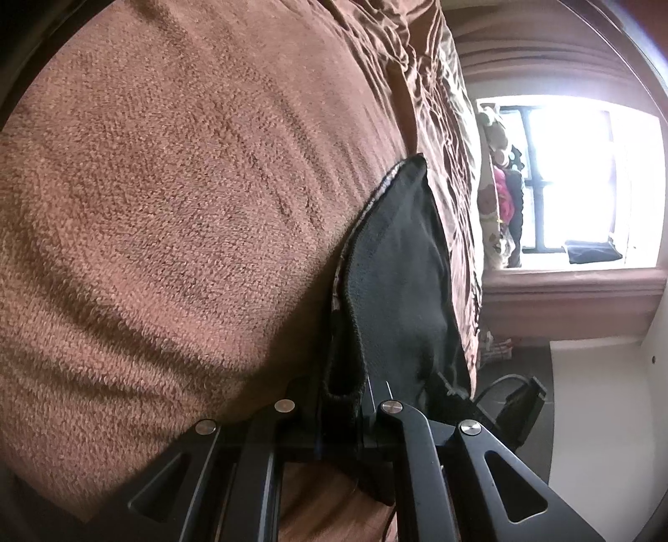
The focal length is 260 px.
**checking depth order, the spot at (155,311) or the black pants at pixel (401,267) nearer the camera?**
the spot at (155,311)

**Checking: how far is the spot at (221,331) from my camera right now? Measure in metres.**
approx. 0.080 metres

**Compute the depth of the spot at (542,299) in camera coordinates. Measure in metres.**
approx. 1.433 metres

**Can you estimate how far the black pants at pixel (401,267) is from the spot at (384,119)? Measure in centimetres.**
approx. 17.0 centimetres

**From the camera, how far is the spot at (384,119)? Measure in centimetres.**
approx. 23.4 centimetres

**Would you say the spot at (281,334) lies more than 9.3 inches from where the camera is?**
no

